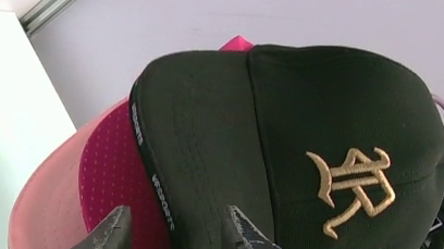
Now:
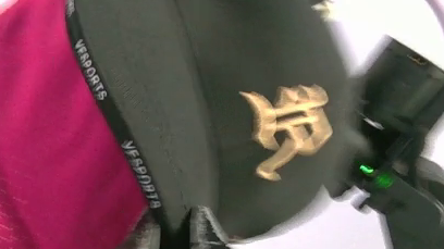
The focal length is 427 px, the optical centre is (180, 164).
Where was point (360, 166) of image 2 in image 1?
hidden
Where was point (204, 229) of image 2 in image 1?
on the gripper
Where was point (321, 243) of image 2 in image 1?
out of view
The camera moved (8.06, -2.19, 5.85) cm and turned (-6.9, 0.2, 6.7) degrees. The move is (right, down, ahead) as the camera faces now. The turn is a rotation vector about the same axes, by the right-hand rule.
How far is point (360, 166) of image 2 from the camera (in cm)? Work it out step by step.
Same point in image 1: hidden, so can't triangulate
Estimated depth: about 34.7 cm
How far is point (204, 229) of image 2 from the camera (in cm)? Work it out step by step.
Same point in image 1: it moves with the camera, so can't triangulate
Estimated depth: about 11.7 cm
